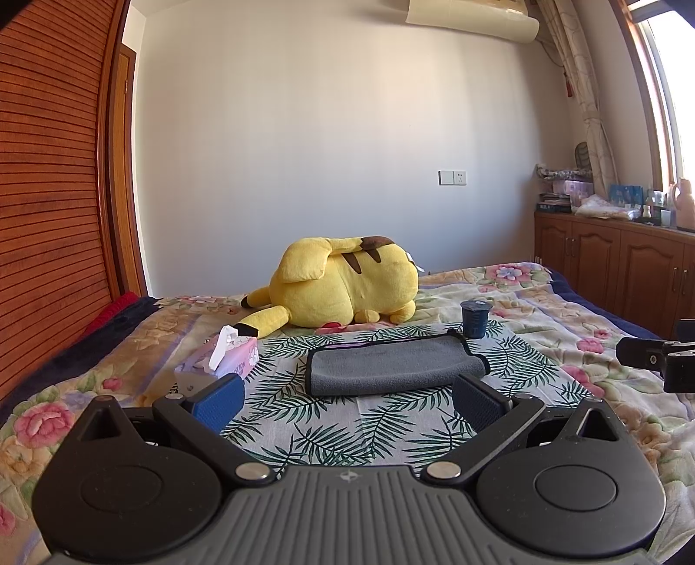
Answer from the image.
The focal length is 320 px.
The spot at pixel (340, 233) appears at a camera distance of 6 feet.
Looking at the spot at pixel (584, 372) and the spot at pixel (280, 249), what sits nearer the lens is the spot at pixel (584, 372).
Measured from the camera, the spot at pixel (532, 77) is 5 feet away.
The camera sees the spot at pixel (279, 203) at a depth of 6 feet.
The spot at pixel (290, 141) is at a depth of 5 feet.
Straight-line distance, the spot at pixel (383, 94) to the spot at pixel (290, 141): 2 feet.
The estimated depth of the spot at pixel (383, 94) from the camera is 5 feet.
